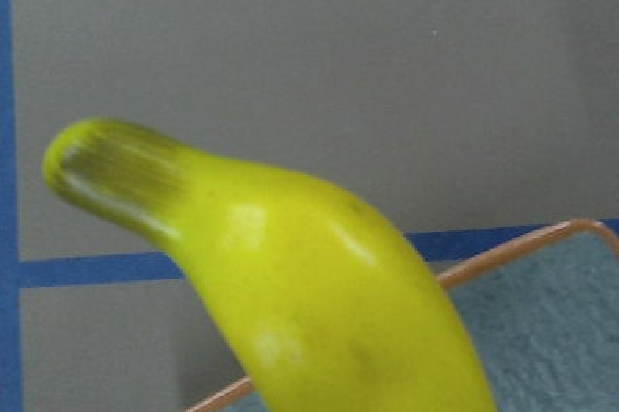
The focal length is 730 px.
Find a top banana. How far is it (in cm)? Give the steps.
Pixel: (345, 331)
Opposite edges: (234, 350), (389, 223)
Apparent size = √((389 - 234)² + (350 - 223)²) = 200 px
Real size ≈ 4.1 cm
Distance = focal length · real size / apparent size = 730 · 4.1 / 200 = 15.0 cm
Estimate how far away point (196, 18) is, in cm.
27.8
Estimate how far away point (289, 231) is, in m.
0.15
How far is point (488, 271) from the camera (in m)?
0.19
